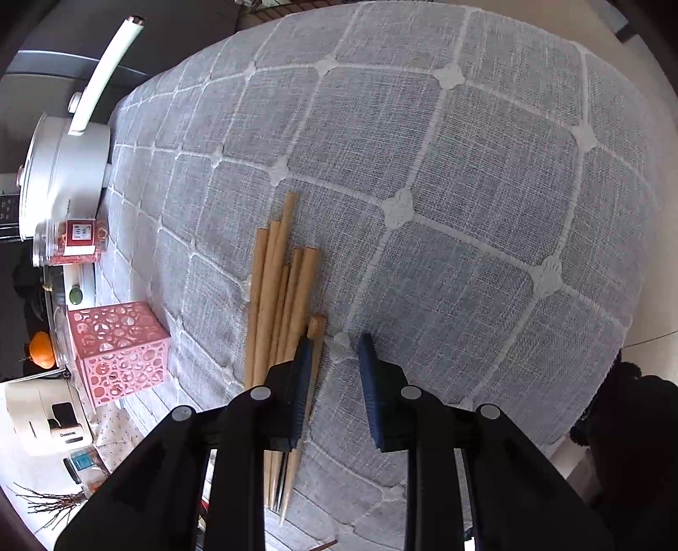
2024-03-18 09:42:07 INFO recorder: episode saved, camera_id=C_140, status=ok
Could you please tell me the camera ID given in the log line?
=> C_140
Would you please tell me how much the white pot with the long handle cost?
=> Can't tell from the photo.
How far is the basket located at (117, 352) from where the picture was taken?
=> 0.153 metres.
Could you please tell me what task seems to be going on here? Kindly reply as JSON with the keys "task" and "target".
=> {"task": "reaching to grasp or gather items on a table", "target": "thin wooden sticks, possibly chopsticks"}
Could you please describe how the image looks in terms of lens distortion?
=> Strong wide-angle, fisheye-like distortion.
